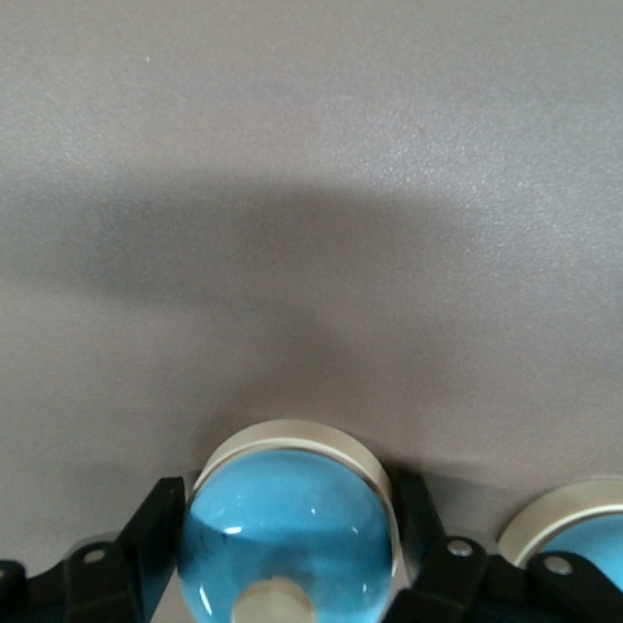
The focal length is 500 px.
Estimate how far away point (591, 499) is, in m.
0.137
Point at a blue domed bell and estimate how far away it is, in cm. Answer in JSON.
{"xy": [287, 540], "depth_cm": 11.7}
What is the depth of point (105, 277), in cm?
14.6
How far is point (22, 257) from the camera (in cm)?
14.8
